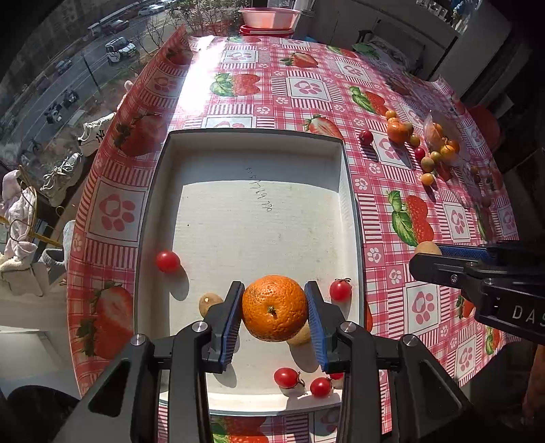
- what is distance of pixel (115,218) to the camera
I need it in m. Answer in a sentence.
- The distance between the lens and pixel (115,218) is 0.188 meters.
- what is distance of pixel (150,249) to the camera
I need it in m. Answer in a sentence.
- The distance between the lens and pixel (150,249) is 0.185 meters.
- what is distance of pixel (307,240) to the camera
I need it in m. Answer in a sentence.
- The distance between the lens and pixel (307,240) is 0.218 meters.
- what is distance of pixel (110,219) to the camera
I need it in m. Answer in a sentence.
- The distance between the lens and pixel (110,219) is 0.183 meters.
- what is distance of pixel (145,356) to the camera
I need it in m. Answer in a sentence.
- The distance between the lens and pixel (145,356) is 0.055 meters.
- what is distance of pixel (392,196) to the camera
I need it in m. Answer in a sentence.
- The distance between the lens and pixel (392,196) is 0.254 meters.
